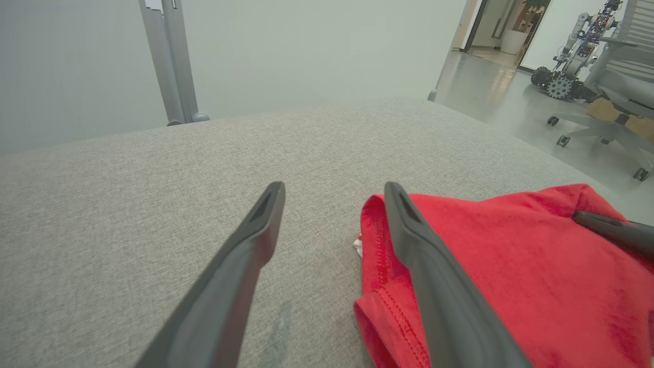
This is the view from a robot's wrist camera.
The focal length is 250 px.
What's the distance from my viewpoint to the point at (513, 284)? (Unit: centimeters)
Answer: Depth: 15.9 centimeters.
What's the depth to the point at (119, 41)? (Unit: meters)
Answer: Somewhere near 0.427 meters.
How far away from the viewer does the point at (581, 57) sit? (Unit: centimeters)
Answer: Approximately 229.3 centimeters.
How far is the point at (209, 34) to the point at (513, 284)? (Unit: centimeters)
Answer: roughly 63.3 centimeters
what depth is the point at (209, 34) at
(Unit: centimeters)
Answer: 51.3 centimeters from the camera.
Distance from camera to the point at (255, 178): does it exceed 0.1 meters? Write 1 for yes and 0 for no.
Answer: 1
